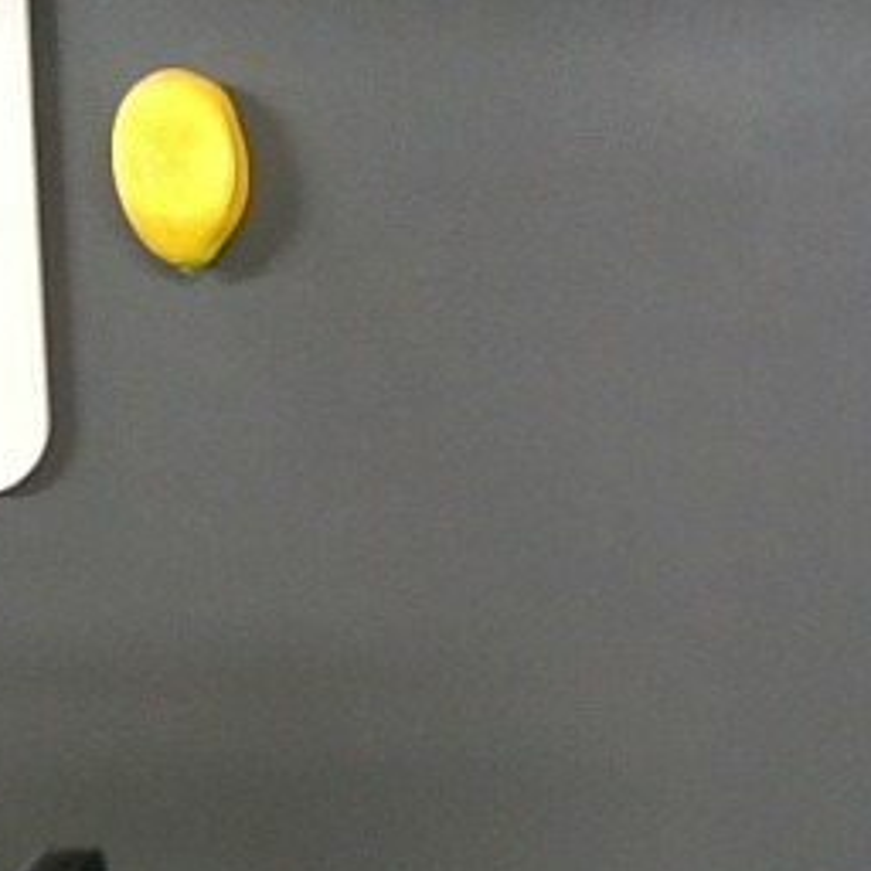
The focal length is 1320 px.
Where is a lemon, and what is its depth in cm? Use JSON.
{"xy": [175, 141], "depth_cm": 56.2}
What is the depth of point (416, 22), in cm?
58.9
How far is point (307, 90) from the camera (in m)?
0.59
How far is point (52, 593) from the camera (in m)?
0.62
